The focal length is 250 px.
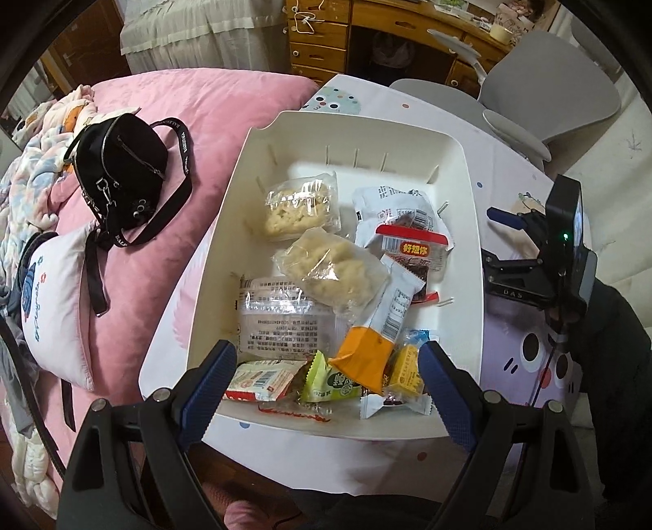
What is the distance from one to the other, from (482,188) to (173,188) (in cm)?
60.1

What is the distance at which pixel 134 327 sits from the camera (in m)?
0.399

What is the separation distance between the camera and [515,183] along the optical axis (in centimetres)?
32.6

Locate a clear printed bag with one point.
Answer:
(280, 322)

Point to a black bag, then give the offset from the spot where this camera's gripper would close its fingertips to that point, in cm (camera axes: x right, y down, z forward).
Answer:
[122, 171], offset (-40.9, -24.6, 21.9)

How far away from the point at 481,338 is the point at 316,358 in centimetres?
14.1

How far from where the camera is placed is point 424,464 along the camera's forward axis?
22.0 centimetres

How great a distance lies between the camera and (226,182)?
48.7 centimetres

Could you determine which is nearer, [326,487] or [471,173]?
[326,487]

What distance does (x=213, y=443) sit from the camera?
0.745 ft

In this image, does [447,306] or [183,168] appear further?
[183,168]

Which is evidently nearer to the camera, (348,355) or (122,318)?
(348,355)

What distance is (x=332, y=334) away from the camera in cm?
21.3

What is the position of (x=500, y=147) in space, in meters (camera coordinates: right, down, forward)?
(0.340, -0.250, 0.349)

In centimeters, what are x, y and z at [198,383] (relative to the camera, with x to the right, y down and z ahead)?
(-4.8, 4.0, 8.0)

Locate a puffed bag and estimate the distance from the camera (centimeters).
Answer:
(329, 269), 20.2 centimeters

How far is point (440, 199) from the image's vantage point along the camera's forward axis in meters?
0.287

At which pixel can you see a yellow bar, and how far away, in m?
[405, 368], 0.197 m

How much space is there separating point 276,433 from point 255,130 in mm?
338

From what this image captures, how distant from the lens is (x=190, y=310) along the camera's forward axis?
0.271m

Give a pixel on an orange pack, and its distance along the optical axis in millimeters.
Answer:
(372, 351), 191 millimeters

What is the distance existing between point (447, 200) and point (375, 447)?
29.9 cm

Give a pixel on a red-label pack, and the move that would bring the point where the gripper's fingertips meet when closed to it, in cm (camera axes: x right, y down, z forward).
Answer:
(413, 253), offset (8.9, -5.8, 11.0)
